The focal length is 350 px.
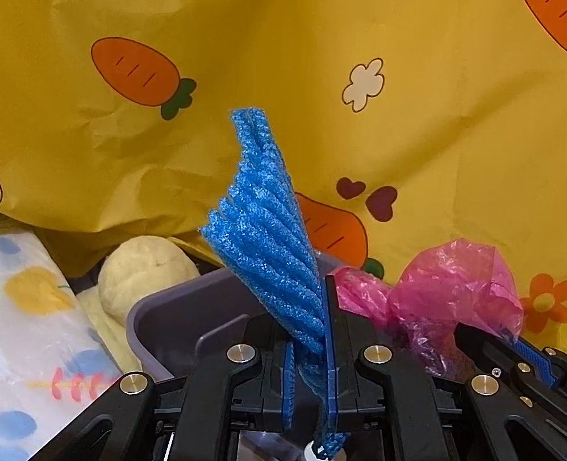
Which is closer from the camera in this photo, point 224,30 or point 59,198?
point 59,198

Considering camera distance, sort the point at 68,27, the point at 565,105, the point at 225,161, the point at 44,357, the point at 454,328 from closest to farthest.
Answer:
the point at 454,328 < the point at 44,357 < the point at 565,105 < the point at 68,27 < the point at 225,161

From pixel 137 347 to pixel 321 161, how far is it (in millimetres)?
320

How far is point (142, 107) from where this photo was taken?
0.425m

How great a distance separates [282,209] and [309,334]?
0.116ft

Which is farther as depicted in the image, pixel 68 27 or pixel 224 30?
pixel 224 30

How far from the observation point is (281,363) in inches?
3.29

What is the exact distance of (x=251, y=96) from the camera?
480 mm

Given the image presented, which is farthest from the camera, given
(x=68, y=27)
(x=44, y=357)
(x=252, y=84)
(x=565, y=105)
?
(x=252, y=84)

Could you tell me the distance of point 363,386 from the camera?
73 mm

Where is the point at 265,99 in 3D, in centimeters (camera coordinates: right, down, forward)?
(-2.8, -18.8, 47.3)

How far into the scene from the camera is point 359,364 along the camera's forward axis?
7.7 centimetres

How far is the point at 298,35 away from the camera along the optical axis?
422mm

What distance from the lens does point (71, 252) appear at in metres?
0.442

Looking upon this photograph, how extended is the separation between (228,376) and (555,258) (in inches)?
15.51

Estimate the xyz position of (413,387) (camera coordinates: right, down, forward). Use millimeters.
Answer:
(27, 35, 66)

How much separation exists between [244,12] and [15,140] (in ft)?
1.143

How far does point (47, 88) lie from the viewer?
0.320m

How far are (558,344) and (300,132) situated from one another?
0.445 meters

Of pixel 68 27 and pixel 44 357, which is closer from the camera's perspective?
pixel 44 357

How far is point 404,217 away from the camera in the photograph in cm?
42.0

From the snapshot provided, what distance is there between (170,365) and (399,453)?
0.252 m

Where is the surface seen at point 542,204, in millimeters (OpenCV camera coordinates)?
(283, -23, 302)
